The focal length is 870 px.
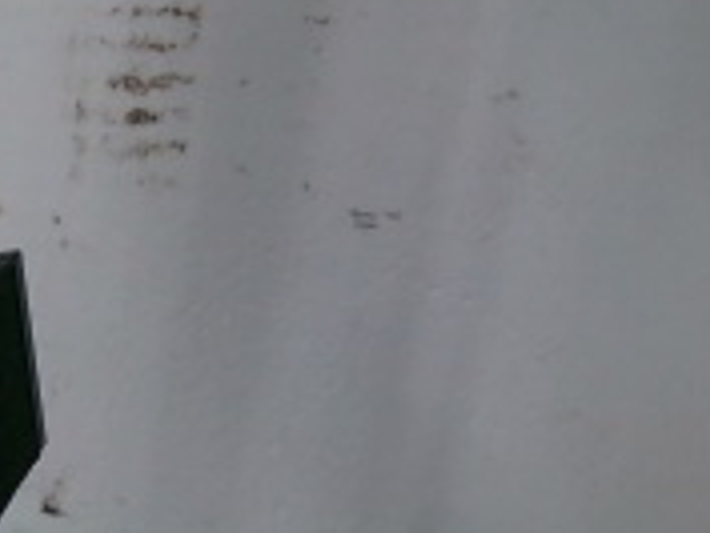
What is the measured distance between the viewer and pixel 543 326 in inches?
10.86

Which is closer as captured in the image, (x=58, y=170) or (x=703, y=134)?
(x=703, y=134)

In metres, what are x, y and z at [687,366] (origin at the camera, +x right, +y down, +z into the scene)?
(0.104, 0.031, 0.272)

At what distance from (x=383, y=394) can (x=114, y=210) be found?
0.352ft

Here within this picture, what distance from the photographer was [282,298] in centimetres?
28.4

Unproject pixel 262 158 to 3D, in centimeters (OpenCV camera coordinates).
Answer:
(-3.0, -3.5, 28.2)

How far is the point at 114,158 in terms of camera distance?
0.943 ft

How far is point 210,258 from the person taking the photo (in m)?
0.286

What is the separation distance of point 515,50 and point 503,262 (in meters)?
0.067

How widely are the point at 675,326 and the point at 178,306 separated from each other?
15.9cm

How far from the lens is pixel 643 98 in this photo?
0.270m

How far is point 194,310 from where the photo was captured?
11.29 inches

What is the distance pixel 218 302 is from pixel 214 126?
2.27 inches

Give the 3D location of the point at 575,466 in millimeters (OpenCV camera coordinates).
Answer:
(70, 64, 277)

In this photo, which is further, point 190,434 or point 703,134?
point 190,434

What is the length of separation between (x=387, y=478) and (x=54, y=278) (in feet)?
0.423

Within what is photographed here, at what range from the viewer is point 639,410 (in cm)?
27.4

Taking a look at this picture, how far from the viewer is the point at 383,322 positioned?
281 mm

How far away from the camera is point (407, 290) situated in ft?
0.918

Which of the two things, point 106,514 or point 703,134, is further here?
point 106,514

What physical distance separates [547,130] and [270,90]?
89 millimetres
